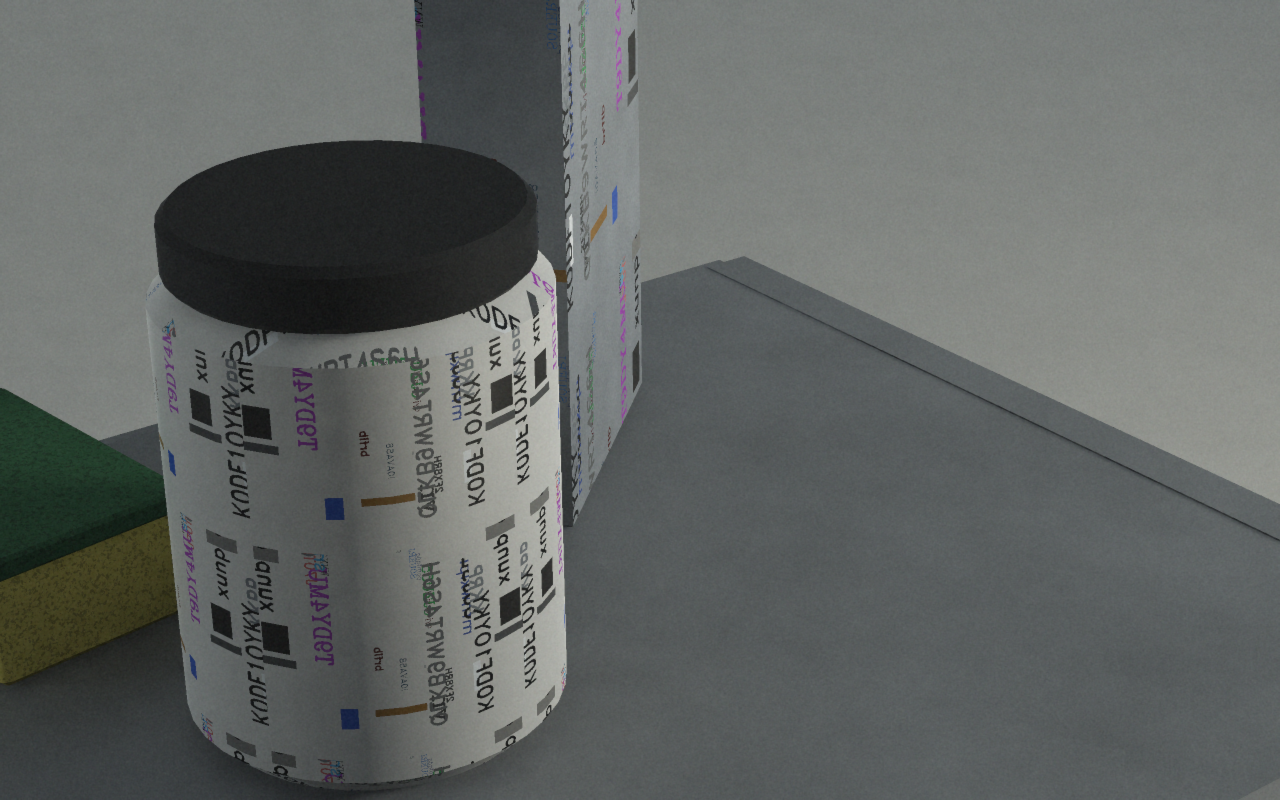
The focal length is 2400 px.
Of the two, the spot at pixel column 362, row 132 and the jar at column 361, row 459, which is closest to the camera? Answer: jar at column 361, row 459
The spot at pixel column 672, row 519 is it farther from camera than the spot at pixel column 1050, row 19? True or false? Answer: False.
Which is closest to the camera between the spot at pixel column 268, row 471 and the spot at pixel column 100, row 611? Answer: spot at pixel column 268, row 471
Camera distance of the spot at pixel column 830, row 721, in centimetres? Answer: 56.0
Guess how far the spot at pixel column 1163, row 695 is from the lens. Give it in centimetres. Answer: 56.9
In three-dimensional space, how far apart are the jar at column 361, row 459 and the spot at pixel column 100, row 611, in centimetres? Answer: 12.6
